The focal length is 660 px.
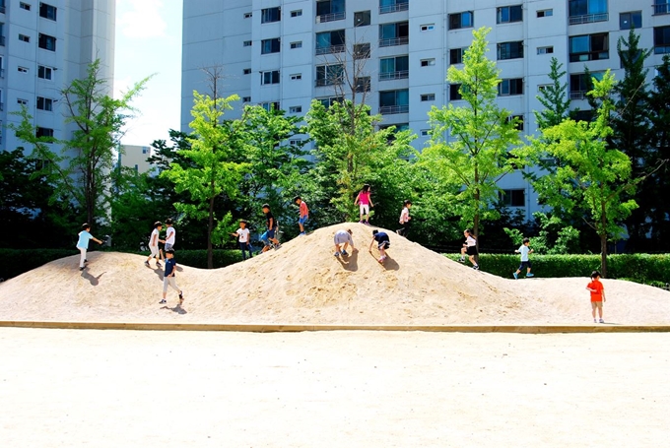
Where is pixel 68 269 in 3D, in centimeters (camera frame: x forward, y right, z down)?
(2327, -933, 159)

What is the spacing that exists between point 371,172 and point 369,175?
3.42ft

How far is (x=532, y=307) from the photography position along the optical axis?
19875mm

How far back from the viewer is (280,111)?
46.6m

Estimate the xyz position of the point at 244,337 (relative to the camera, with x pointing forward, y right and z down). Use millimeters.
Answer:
(15969, -2166, 2722)

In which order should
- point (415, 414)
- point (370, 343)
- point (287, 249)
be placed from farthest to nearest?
point (287, 249) → point (370, 343) → point (415, 414)

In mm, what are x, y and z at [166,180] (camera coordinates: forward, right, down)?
(41875, -10645, -2731)

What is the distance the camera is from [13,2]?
53.9 meters

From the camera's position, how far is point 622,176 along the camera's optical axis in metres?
32.6

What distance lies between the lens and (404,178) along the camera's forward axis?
40.9 m

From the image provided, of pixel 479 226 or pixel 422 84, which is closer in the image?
pixel 479 226

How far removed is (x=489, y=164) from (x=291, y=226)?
12769 millimetres

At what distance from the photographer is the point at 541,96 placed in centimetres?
4703

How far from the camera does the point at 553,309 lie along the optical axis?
2012 cm

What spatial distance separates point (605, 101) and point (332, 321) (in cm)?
2456

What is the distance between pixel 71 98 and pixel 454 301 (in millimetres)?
49872

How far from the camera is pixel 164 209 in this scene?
4147 cm

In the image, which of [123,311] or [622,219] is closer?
[123,311]

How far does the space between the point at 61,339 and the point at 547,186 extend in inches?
1090

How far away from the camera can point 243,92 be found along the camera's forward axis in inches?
2363

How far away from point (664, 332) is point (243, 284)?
1214 centimetres

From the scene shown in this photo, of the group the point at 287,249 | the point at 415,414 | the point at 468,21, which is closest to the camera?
the point at 415,414

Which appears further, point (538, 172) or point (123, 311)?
point (538, 172)
